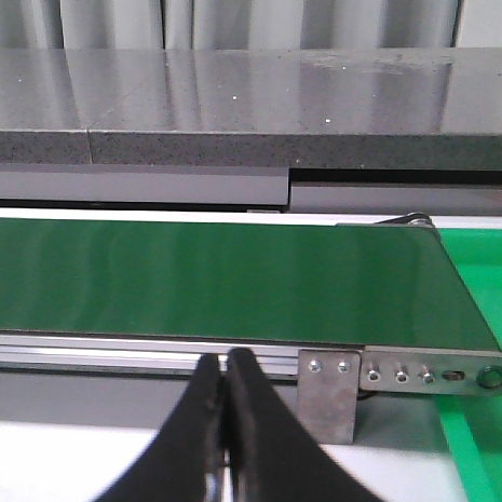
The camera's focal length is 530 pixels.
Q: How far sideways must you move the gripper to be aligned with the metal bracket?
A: Right 0.056 meters.
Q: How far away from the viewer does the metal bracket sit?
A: 0.296 meters.
